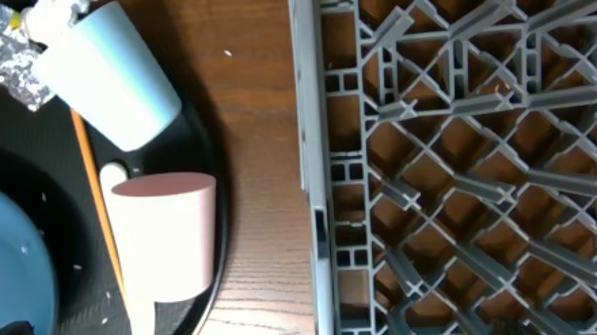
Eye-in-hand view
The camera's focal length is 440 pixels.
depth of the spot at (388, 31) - 0.32 metres.
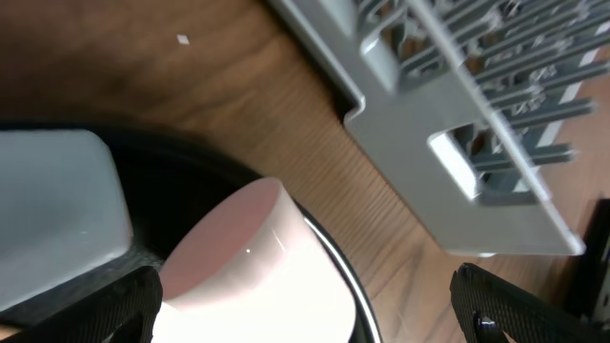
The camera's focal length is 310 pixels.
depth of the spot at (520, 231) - 0.20 metres.
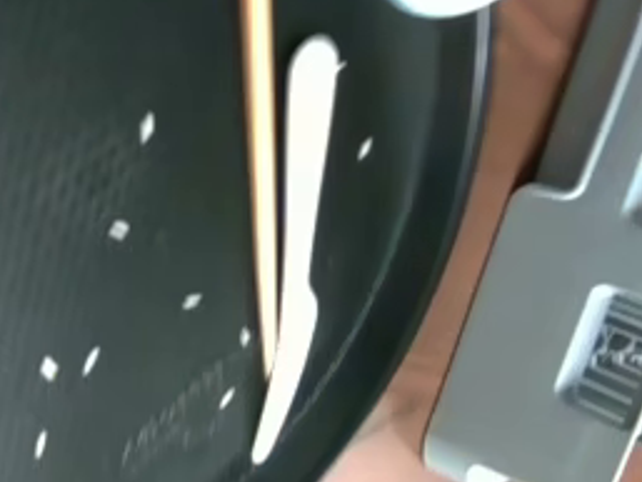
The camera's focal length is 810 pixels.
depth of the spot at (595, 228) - 0.41 metres.
